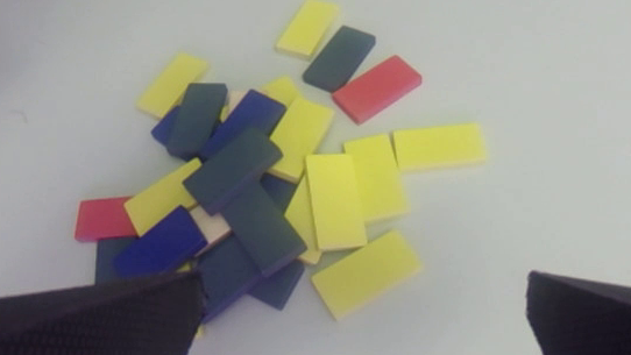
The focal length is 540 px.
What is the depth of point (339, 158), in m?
0.233
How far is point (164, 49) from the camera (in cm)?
29.5
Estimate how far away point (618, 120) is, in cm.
25.6
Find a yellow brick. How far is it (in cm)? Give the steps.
Position in the image: (384, 263)
Edge pixels: (323, 299), (410, 247)
Apparent span = sqrt((410 - 323)^2 + (299 - 247)^2) = 101 px
Real span: about 4.1 cm
Depth = focal length * real span / apparent span = 540 * 4.1 / 101 = 21.9 cm
